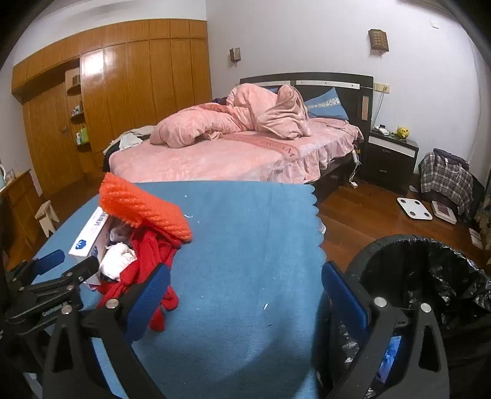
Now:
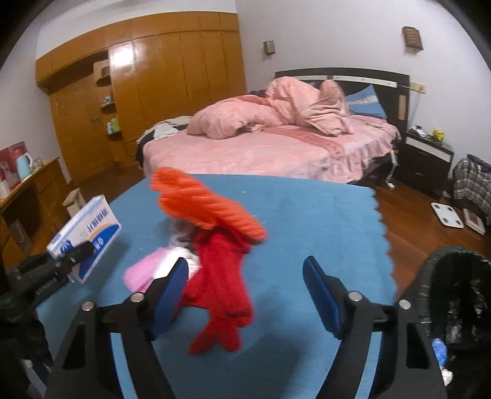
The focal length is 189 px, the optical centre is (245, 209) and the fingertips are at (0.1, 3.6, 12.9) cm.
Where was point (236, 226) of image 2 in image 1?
[160, 225]
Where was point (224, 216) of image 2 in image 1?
[149, 217]
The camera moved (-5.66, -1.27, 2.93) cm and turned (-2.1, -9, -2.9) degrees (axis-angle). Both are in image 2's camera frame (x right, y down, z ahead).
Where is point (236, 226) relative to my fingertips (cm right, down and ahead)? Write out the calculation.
Same point in image 1: (160, 225)
Lens distortion: too large to triangulate
Depth by eye ≈ 20.8 cm
Right of the camera = (x - centre x) · depth / focal length = (236 - 245) · 20.8 / 189 = -1.0 cm
Down from the camera = (y - centre y) · depth / focal length = (226 - 209) · 20.8 / 189 = 1.9 cm
From the fingertips = (right, down, depth) - fingertips = (-1.0, 1.9, 20.8) - (0.1, 3.6, 12.9) = (-1.1, -1.7, 7.9) cm
Is that point where the fingertips would close? no
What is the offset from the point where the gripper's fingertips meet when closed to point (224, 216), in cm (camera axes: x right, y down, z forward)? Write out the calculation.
Same point in image 1: (149, 217)
Lens distortion: too large to triangulate
Depth by eye ≈ 19.6 cm
Right of the camera = (x - centre x) · depth / focal length = (224 - 245) · 19.6 / 189 = -2.2 cm
Down from the camera = (y - centre y) · depth / focal length = (216 - 209) · 19.6 / 189 = 0.7 cm
From the fingertips = (right, down, depth) - fingertips = (-2.2, 0.7, 19.6) - (0.1, 3.6, 12.9) = (-2.3, -2.9, 6.7) cm
Is that point where the fingertips would close? no
